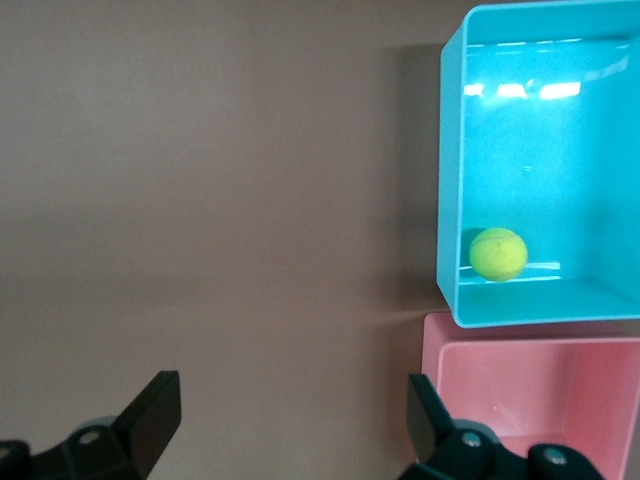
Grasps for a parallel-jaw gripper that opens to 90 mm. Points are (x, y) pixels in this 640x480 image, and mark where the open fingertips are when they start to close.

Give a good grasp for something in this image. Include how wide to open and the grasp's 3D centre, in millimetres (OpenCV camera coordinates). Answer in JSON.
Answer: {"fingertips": [[459, 250], [531, 257]], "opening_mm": 90, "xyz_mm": [208, 15, 463]}

